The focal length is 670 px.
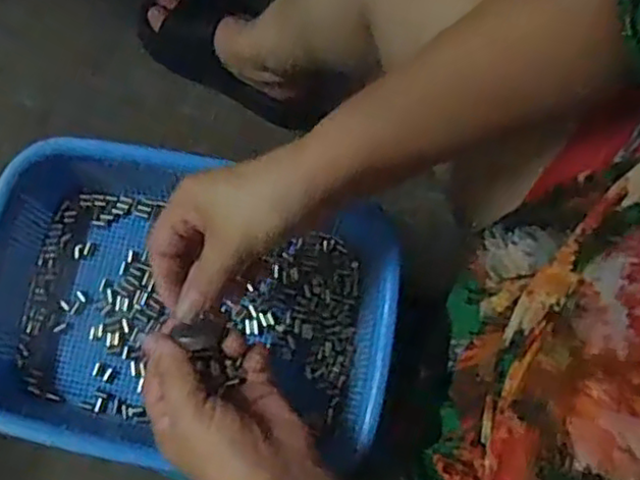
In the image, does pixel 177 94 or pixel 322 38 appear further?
pixel 177 94

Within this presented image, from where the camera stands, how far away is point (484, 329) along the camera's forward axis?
1.637 ft

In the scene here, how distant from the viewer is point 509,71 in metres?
0.385

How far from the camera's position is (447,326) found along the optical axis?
533mm

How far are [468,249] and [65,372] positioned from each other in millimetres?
320

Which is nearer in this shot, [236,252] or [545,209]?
[236,252]

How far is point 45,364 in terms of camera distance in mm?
498

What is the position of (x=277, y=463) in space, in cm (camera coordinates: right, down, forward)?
(-2.3, 12.0, 36.4)

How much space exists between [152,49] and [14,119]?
212mm

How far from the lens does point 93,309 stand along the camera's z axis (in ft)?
1.664

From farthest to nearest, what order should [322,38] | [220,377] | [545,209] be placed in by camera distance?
[322,38] > [545,209] > [220,377]

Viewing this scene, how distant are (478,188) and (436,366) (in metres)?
0.140

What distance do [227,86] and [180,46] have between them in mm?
78

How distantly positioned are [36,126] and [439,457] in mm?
690

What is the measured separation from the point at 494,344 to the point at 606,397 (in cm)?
13.9

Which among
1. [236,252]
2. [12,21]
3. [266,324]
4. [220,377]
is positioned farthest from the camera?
[12,21]

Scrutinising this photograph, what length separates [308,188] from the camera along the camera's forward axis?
377 millimetres

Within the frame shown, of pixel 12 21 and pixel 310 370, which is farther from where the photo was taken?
pixel 12 21

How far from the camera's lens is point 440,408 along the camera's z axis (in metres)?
0.527

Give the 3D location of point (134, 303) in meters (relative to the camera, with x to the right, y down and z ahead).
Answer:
(-0.143, 0.049, 0.510)

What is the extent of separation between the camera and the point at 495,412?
0.423 m

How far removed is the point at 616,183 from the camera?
17.16 inches

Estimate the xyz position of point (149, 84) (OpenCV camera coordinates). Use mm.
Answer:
(-229, -209, 887)
